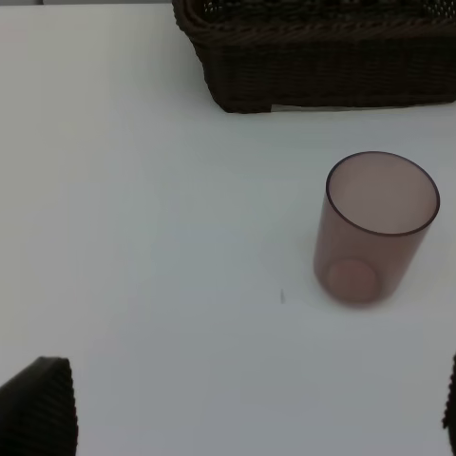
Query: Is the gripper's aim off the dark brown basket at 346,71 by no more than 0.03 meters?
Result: No.
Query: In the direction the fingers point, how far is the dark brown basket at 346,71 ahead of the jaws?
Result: Around 40.6 centimeters forward.
